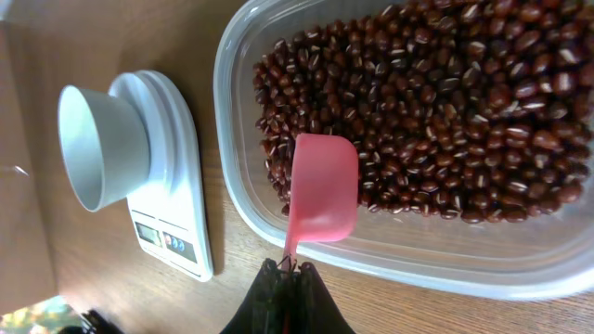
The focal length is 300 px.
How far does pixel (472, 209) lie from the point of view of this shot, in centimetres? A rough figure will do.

12 centimetres

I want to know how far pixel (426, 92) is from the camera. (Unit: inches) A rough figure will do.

5 inches

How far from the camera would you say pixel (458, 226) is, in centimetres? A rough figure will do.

13 centimetres

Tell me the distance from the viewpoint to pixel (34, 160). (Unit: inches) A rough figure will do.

33 inches

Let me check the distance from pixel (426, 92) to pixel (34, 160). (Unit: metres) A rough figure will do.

1.06 metres

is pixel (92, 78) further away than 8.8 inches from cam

yes

